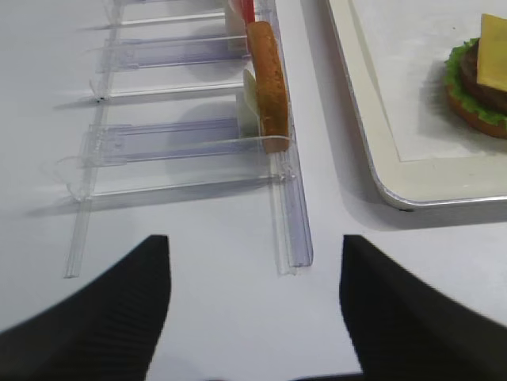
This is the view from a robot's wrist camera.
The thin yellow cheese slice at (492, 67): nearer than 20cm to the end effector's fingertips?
no
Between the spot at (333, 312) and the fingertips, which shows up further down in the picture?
the spot at (333, 312)
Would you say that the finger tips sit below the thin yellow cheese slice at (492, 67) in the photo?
yes
